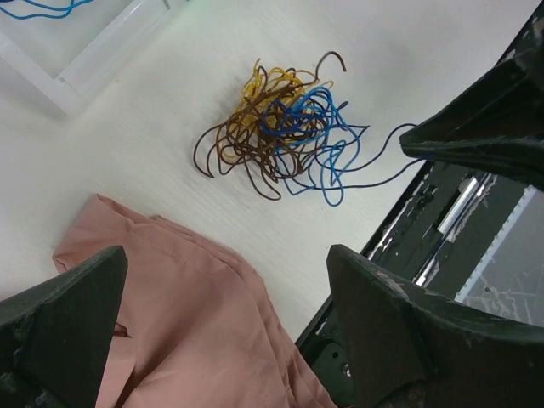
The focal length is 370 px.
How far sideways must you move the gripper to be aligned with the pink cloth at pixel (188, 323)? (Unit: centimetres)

3.3 centimetres to the left

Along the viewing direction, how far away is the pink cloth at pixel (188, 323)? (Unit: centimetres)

30.4 centimetres

